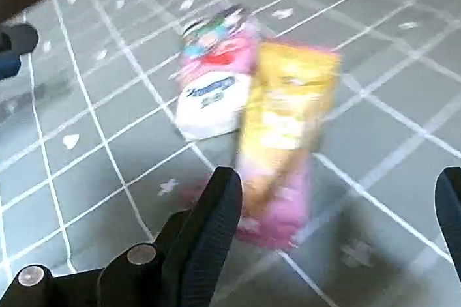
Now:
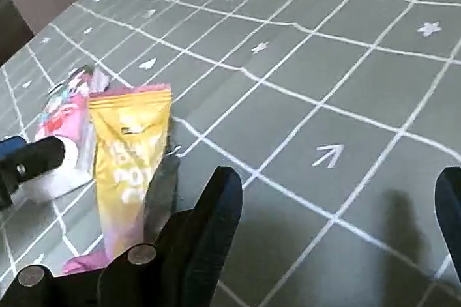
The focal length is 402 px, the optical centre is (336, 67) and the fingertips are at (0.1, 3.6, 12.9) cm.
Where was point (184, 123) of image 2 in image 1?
[345, 81]
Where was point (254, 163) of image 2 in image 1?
[420, 123]
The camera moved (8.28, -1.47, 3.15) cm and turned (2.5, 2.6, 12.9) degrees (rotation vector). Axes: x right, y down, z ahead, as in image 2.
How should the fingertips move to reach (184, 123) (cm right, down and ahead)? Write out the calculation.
Same point in image 1: (345, 81)
Lens distortion: large, but it mostly cancels out here
With the camera's turn undone = (345, 81) rotated by (-2.5, -2.6, -12.9) degrees = (332, 98)
Shift in x = 332 − 184 = 148 px
Pixels from centre = 332 − 336 = -4 px
Depth = (focal length × move right − pixels from centre × move ahead) / shift = (402 × 8.28 − (-4) × 3.15) / 148 = (3328.56 − (-12.6)) / 148 = 3341.16 / 148 = 22.6 cm
Right of the camera ≈ -9.1 cm
Down from the camera ≈ 3.3 cm
Offset = (right, down, depth) − fingertips = (-9.1, 3.3, 22.6) − (0.1, 3.6, 12.9) = (-9.2, -0.3, 9.7) cm
Between the fingers? no
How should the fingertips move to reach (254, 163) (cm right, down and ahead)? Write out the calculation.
Same point in image 1: (420, 123)
Lens distortion: small
With the camera's turn undone = (420, 123) rotated by (-2.5, -2.6, -12.9) degrees = (414, 122)
Shift in x = 414 − 254 = 160 px
Pixels from centre = 414 − 336 = 78 px
Depth = (focal length × move right − pixels from centre × move ahead) / shift = (402 × 8.28 − 78 × 3.15) / 160 = (3328.56 − 245.7) / 160 = 3082.86 / 160 = 19.3 cm
Right of the camera = (x − centre x) × depth / focal length = (254 − 336) × 19.3 / 402 = -3.9 cm
Down from the camera = (y − centre y) × depth / focal length = (163 − 67) × 19.3 / 402 = 4.6 cm
Offset = (right, down, depth) − fingertips = (-3.9, 4.6, 19.3) − (0.1, 3.6, 12.9) = (-4.0, 1.0, 6.4) cm
Between the fingers? no
